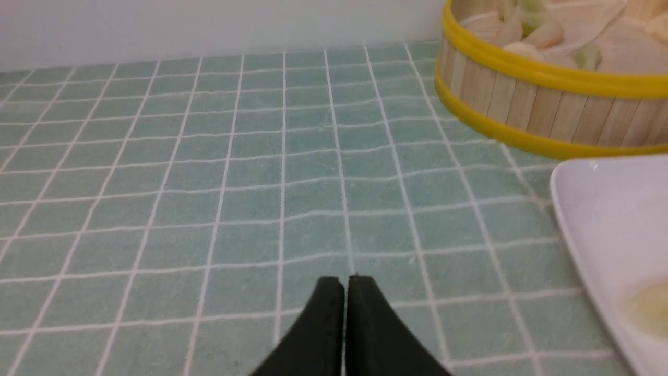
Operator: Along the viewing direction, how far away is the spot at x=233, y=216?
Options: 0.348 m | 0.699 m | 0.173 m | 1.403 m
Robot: 0.348 m
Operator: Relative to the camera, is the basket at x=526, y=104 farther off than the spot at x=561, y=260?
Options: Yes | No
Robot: Yes
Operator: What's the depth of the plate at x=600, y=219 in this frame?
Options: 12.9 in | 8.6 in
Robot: 12.9 in
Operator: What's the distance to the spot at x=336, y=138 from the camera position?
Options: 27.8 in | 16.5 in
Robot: 16.5 in
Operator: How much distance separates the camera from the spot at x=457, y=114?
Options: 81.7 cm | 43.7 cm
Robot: 43.7 cm
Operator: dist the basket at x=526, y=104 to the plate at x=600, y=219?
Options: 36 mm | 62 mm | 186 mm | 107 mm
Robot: 107 mm
